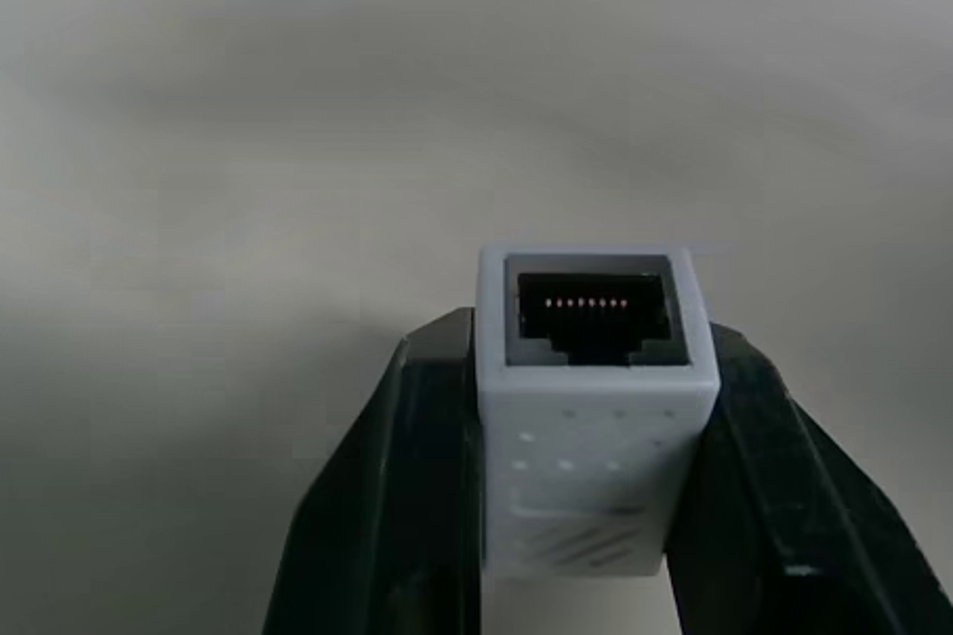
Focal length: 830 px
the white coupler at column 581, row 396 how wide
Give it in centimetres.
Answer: Around 2 centimetres, I'd say.
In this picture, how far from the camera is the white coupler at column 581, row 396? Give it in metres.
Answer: It's roughly 0.07 metres from the lens.
